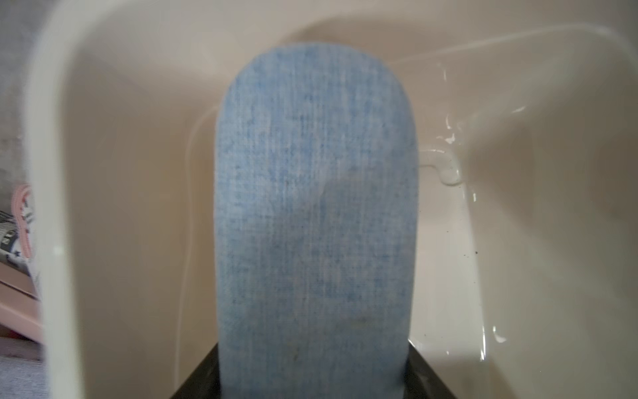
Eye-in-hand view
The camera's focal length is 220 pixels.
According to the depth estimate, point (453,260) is 21.1 cm from the camera.
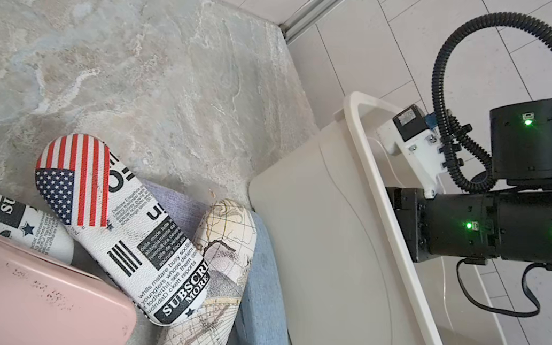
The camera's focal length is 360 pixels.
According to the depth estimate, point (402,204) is 37.3 cm from the camera.
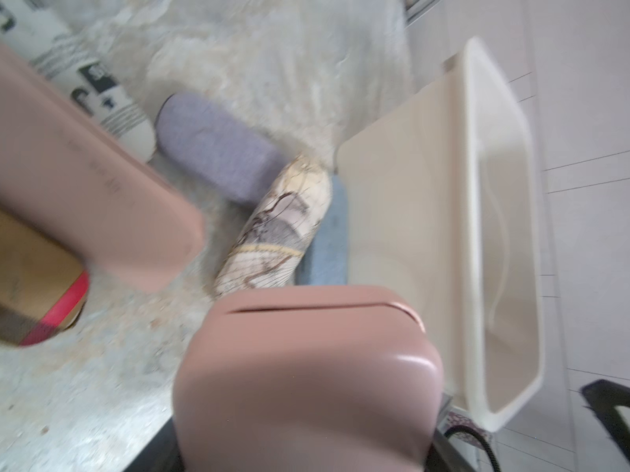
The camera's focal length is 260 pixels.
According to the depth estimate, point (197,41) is 25.2 cm from the camera.
